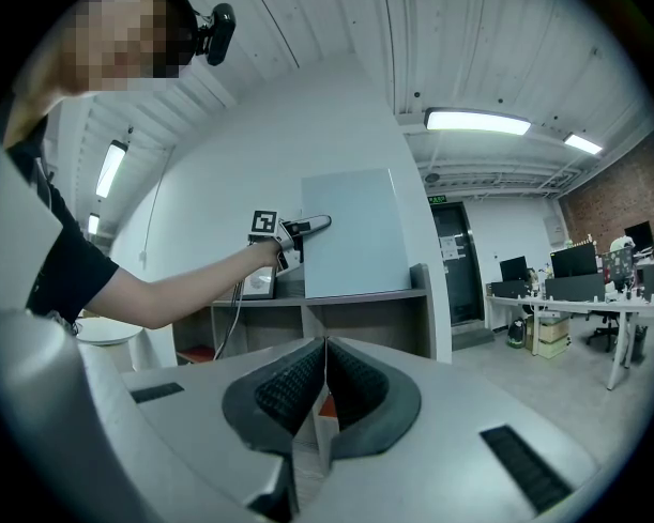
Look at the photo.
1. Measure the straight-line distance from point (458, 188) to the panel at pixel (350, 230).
346.0cm.
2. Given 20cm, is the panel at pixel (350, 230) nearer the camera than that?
No.
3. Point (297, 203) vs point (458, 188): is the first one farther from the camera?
No.
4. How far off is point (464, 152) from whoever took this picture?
153.5cm.
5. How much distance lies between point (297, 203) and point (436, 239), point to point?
46.0cm.
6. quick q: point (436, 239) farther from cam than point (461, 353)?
No.
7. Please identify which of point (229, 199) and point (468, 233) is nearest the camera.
Point (229, 199).
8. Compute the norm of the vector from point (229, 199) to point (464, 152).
275.5cm.
